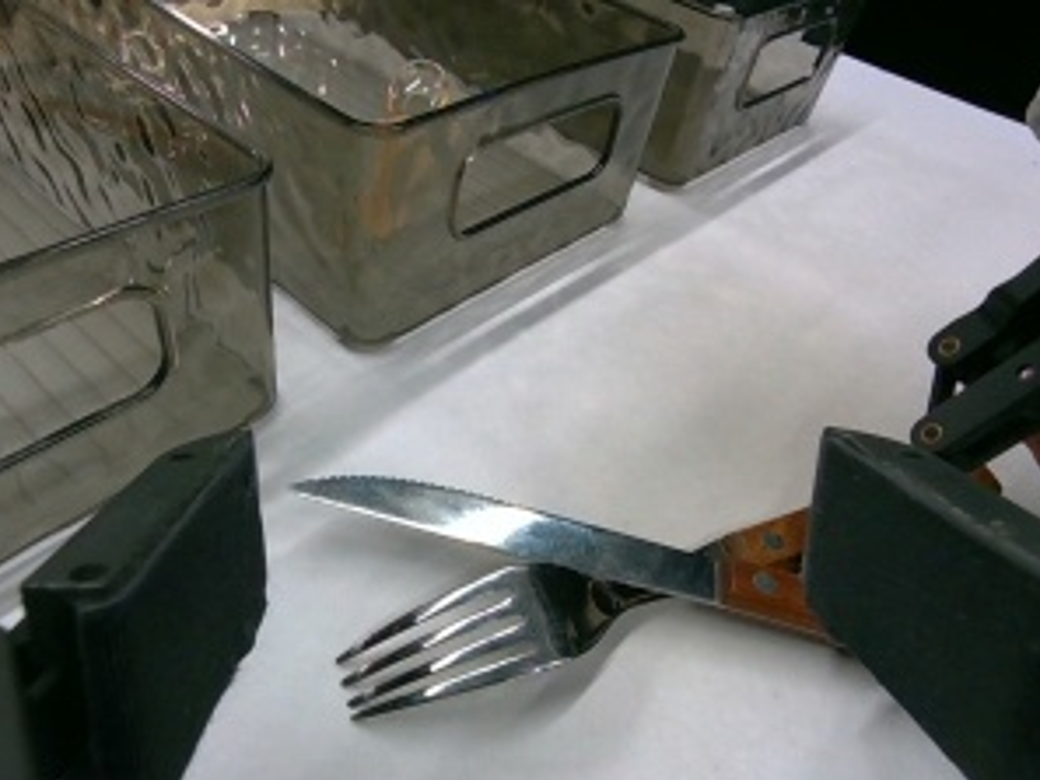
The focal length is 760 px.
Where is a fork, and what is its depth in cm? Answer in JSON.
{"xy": [523, 620], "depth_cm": 16.9}
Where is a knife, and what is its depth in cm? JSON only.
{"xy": [737, 575], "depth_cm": 18.5}
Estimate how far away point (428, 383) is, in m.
0.24
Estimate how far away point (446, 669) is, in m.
0.17
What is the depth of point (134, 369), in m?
0.22
